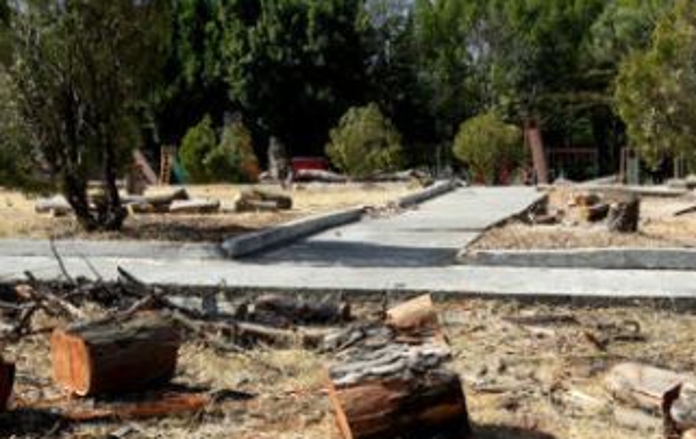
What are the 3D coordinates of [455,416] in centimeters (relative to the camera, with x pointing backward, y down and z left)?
(-624, 100, -55)

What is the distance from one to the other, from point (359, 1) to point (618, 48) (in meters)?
8.88

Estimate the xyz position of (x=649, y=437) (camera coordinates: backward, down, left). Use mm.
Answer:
(-6597, 1174, -1619)

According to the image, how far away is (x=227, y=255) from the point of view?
14.8m

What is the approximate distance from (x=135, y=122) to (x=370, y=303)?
7856mm

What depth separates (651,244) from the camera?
49.8 feet

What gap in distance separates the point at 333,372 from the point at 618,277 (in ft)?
21.6

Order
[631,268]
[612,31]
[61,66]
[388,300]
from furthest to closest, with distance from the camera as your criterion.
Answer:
[612,31] → [61,66] → [631,268] → [388,300]

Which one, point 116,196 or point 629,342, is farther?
point 116,196

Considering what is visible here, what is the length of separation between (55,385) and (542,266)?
6923 mm

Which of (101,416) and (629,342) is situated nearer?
(101,416)

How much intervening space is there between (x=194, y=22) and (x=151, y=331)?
3621 centimetres

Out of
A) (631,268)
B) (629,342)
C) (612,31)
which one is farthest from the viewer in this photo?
(612,31)

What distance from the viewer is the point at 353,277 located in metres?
12.5

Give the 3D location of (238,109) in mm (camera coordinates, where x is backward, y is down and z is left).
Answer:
(-41593, -3643, 3653)

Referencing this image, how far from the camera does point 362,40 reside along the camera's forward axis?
4162 cm

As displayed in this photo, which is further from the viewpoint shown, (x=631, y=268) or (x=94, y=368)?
(x=631, y=268)

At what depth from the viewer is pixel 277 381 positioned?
790 centimetres

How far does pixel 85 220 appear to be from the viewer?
56.5 feet

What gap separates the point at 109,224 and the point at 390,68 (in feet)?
96.2

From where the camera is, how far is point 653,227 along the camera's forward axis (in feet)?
60.3

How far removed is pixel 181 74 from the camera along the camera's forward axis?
41549 millimetres

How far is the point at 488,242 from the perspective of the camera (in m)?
15.8
